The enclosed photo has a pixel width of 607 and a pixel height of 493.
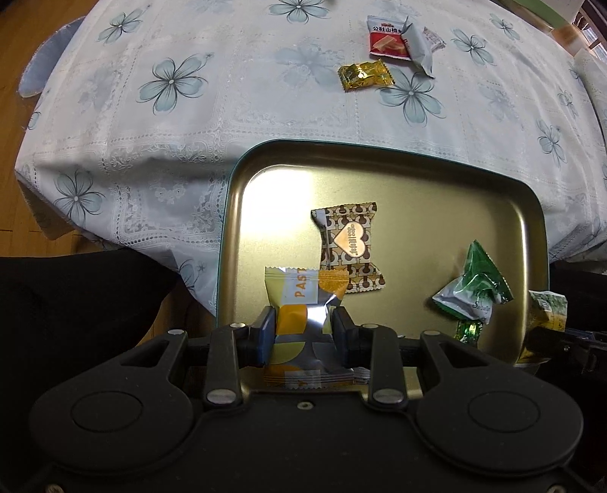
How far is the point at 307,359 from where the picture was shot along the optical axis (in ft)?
0.452

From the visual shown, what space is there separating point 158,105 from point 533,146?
0.456m

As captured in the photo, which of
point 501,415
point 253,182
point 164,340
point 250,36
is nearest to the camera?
point 501,415

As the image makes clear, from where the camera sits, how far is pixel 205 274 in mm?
261

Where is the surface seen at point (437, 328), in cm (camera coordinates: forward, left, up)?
(23.1, -11.9, -7.4)

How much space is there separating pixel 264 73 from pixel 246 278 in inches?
7.93

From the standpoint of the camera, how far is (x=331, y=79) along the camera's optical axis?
0.250m

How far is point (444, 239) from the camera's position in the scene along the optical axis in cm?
23.8

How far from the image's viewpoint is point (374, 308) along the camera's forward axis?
0.745 ft

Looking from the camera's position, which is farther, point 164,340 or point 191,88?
point 191,88

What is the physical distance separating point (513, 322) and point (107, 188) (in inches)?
18.61

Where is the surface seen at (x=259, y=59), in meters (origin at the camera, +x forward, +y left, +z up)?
(0.246, 0.049, 0.196)

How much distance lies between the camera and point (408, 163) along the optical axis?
0.739 ft

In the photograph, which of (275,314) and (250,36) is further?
(250,36)

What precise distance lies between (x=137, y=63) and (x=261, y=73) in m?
0.157

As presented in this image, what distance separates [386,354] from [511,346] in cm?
25.9

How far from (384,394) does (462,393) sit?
2.0 cm

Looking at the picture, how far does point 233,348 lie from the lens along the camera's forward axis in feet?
0.283

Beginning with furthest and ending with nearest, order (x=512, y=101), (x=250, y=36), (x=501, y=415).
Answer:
(x=512, y=101) > (x=250, y=36) > (x=501, y=415)

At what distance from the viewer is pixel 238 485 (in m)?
0.035

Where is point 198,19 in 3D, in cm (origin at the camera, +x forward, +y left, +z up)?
(24.6, 13.4, 28.3)

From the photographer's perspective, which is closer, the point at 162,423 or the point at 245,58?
the point at 162,423

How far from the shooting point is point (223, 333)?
9.7 centimetres
